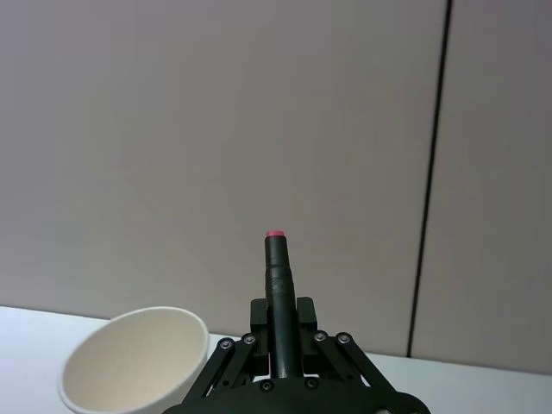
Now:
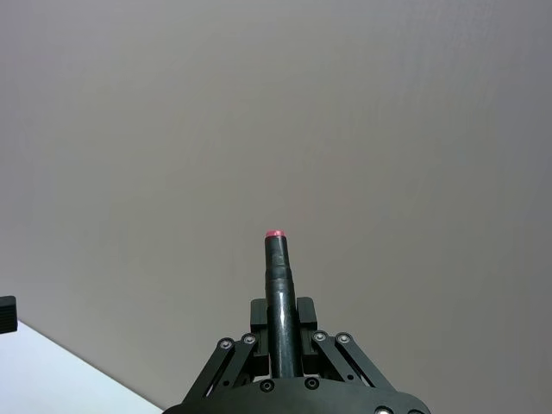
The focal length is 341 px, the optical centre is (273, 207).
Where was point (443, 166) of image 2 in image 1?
[231, 42]
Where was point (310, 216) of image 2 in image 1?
[148, 120]
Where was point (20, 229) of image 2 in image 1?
out of view
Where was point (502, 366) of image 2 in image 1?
[319, 191]
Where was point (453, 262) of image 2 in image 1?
[264, 124]
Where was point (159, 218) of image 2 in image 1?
[26, 165]
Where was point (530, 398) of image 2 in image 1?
[341, 207]
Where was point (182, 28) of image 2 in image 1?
out of view
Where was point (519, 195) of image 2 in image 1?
[291, 52]
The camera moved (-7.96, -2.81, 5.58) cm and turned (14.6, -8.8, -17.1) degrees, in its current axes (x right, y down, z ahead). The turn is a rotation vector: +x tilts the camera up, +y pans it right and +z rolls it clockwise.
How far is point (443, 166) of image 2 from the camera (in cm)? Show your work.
Match in image 1: (231, 42)
Lens distortion: small
With the camera's turn undone = (231, 42) rotated by (-14.6, 8.8, 17.1) degrees = (318, 141)
Shift in x = 318 − 443 = -125 px
Pixels from centre = 318 − 273 = 45 px
Depth = (focal length × move right − pixels from centre × move ahead) ÷ shift = (341 × (-7.96) − 45 × 5.58) ÷ (-125) = (-2714.36 − 251.1) ÷ (-125) = -2965.46 ÷ (-125) = 23.7 cm
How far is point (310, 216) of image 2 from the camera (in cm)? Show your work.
Match in image 1: (148, 120)
Lens distortion: small
With the camera's turn undone = (148, 120) rotated by (-14.6, 8.8, 17.1) degrees = (224, 187)
Shift in x = 224 − 310 = -86 px
Pixels from centre = 224 − 273 = -49 px
Depth = (focal length × move right − pixels from centre × move ahead) ÷ shift = (341 × (-7.96) − (-49) × 5.58) ÷ (-86) = (-2714.36 − (-273.42)) ÷ (-86) = -2440.94 ÷ (-86) = 28.4 cm
